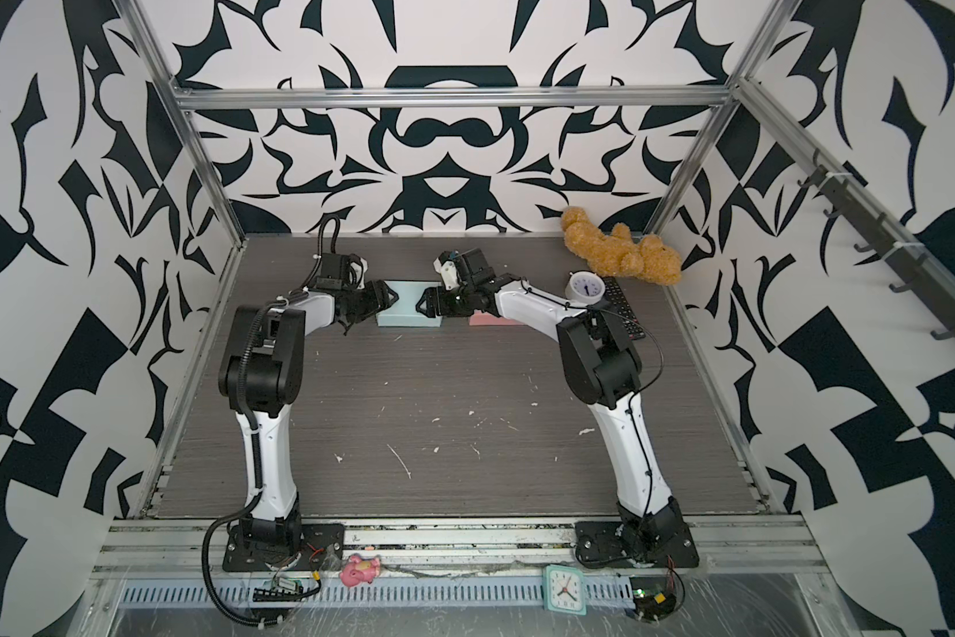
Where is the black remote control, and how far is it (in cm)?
(630, 328), 103.6 cm
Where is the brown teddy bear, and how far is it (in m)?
(616, 253), 1.088 m
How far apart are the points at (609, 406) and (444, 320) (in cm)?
48.1
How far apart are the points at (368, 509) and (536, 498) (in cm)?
31.0
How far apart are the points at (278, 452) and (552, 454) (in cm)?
52.9
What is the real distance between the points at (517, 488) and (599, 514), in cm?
15.3
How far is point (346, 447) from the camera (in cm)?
87.0
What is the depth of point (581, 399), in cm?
64.5
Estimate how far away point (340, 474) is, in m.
0.85
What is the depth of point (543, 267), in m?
1.18
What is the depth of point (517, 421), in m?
0.91
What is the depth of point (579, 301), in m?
1.08
